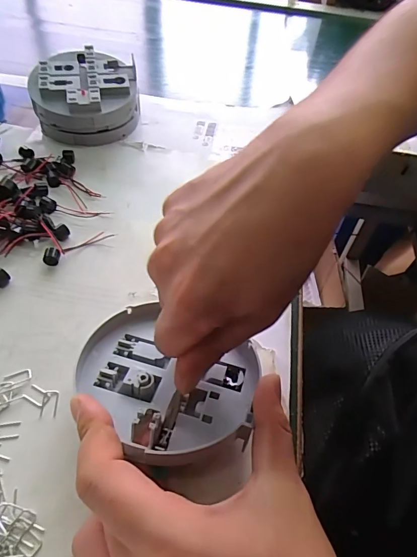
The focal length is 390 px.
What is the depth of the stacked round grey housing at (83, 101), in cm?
39.2
